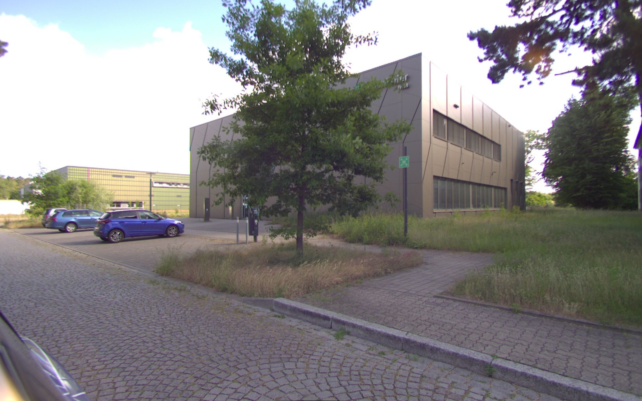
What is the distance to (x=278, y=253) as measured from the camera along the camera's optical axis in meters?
8.85

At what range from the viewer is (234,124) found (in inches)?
314

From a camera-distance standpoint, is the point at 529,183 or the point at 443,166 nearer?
the point at 443,166

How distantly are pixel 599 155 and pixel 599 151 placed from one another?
1.27 metres

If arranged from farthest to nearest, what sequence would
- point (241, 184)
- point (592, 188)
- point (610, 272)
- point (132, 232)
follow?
point (592, 188) → point (132, 232) → point (241, 184) → point (610, 272)

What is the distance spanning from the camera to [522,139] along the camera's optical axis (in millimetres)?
40537

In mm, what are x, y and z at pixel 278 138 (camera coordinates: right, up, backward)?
(-783, 1211, -6858)

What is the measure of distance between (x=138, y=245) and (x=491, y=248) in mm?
13464

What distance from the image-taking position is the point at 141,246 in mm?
14069

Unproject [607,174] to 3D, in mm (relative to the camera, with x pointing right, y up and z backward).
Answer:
(34835, 2860, -39917)

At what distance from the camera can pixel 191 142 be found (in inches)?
1468

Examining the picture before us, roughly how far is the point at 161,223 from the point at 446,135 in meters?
18.4

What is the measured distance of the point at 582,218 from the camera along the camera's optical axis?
2323 cm

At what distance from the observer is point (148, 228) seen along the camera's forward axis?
1630cm

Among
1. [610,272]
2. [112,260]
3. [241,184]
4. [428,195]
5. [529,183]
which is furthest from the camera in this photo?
[529,183]

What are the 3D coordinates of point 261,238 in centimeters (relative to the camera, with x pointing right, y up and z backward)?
(-257, -178, -1569)

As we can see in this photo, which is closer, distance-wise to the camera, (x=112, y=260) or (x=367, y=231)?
(x=112, y=260)

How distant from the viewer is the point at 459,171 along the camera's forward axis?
23.6 meters

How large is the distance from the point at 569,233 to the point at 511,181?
2579 cm

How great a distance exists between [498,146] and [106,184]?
81605 millimetres

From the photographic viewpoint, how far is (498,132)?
3229cm

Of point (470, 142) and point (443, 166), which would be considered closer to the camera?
point (443, 166)

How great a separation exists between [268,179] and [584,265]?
21.7 feet
